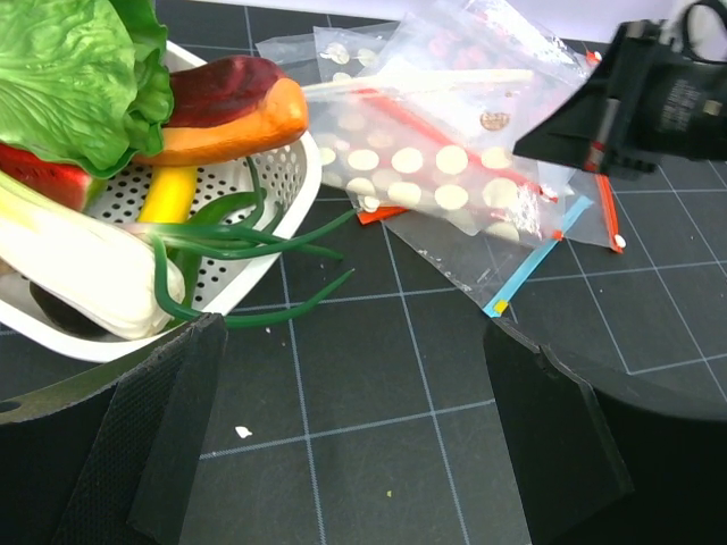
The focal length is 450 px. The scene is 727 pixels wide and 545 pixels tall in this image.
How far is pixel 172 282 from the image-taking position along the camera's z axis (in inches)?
10.16

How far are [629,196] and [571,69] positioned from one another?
0.651ft

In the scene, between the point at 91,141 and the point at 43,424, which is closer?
the point at 43,424

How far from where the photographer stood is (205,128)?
1.061ft

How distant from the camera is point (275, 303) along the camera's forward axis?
373 mm

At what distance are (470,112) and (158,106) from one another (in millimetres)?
354

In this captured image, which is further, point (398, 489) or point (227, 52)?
point (227, 52)

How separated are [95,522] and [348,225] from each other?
0.362 metres

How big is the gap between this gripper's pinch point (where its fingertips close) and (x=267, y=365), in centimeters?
21.7

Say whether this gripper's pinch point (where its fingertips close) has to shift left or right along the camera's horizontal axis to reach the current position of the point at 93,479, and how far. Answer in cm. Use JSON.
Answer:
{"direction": "left", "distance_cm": 4.4}

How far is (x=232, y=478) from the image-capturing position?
30.5cm

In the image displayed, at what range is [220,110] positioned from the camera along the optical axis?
0.324m

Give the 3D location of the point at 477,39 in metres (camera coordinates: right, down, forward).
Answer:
(0.151, -0.315, 0.592)

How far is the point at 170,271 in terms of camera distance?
0.850 ft

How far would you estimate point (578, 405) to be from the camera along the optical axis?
88mm

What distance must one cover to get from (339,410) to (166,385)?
253 millimetres

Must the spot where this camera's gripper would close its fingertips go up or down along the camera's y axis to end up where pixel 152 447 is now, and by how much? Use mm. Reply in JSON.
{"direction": "down", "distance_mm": 20}

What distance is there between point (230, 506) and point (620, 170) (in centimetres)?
34.5

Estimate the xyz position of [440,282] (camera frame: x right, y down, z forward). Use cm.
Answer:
(7.1, 0.7, 42.3)

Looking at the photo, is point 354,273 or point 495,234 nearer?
point 354,273

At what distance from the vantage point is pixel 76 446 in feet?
0.237

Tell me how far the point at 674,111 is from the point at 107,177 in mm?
361

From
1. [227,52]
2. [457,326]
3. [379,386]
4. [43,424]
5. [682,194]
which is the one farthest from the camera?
[682,194]

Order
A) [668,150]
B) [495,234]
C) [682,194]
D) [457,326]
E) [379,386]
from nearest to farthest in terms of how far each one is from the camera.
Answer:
1. [668,150]
2. [379,386]
3. [457,326]
4. [495,234]
5. [682,194]

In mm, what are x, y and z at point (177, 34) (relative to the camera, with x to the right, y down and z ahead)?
(-208, -267, 491)

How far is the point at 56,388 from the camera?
8.8 cm

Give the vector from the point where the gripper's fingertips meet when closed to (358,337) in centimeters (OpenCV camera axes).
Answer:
(-0.2, 3.5, 22.7)
